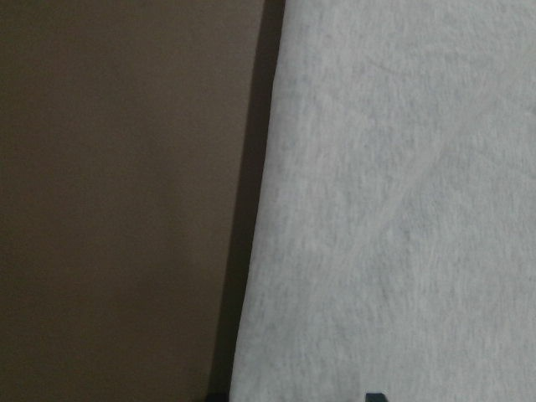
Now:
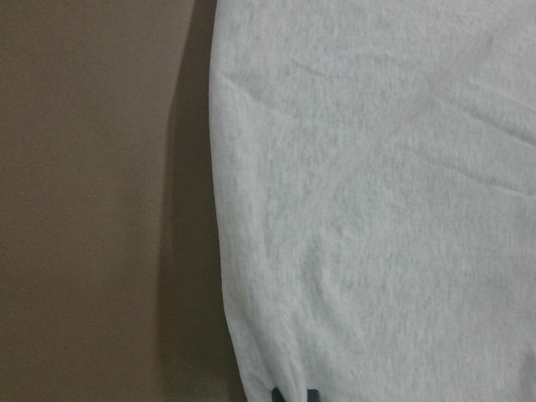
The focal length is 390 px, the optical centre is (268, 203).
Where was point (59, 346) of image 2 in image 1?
[144, 352]
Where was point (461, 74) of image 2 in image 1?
[525, 71]
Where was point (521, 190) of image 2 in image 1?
out of view
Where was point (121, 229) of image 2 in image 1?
[201, 233]
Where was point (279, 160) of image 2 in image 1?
[355, 162]
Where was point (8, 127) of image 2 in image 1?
[94, 129]
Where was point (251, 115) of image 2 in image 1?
[328, 116]
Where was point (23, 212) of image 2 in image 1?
[108, 216]
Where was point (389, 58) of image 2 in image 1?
[458, 55]
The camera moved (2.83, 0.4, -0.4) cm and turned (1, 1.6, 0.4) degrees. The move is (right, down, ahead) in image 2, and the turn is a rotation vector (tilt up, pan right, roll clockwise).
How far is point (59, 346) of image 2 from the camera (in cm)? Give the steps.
Match in image 1: (144, 352)
Lens distortion: small
Without the rotation = (144, 352) rotated by (-1, -1.6, -0.4) degrees = (132, 362)
Shift in x = 132 - 59 = 73 px
Pixels from centre = 132 - 268 = -136 px
Depth = (focal length * move right - pixels from centre * move ahead) / shift = (390 * 2.83 - (-136) * (-0.4)) / 73 = (1103.7 - 54.4) / 73 = 1049.3 / 73 = 14.4 cm
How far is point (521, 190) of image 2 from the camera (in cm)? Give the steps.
Match in image 1: out of view, so can't triangulate
Depth by eye ~ 27.3 cm
